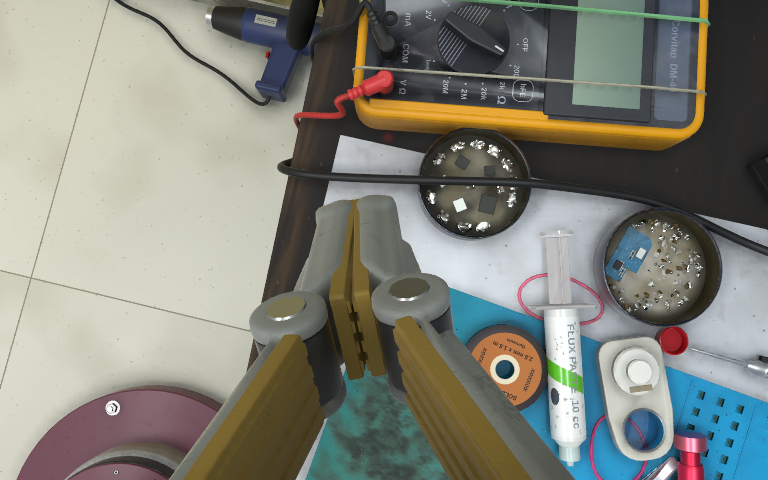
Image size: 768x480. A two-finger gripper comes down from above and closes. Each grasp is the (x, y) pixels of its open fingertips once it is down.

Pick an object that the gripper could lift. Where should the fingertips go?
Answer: [[353, 68], [376, 120]]

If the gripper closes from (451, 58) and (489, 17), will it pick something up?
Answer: Yes

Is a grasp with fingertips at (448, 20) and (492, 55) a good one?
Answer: No

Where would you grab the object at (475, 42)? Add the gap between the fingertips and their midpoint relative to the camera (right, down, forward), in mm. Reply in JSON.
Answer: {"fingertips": [[457, 64], [490, 15]], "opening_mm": 32, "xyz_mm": [48, -105, 306]}

